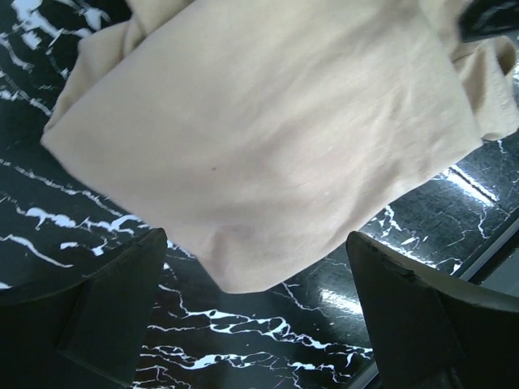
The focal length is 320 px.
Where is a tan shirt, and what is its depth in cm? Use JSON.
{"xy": [256, 126], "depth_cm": 16.8}
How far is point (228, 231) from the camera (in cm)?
19.2
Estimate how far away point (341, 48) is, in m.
0.17
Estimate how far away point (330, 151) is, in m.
0.18
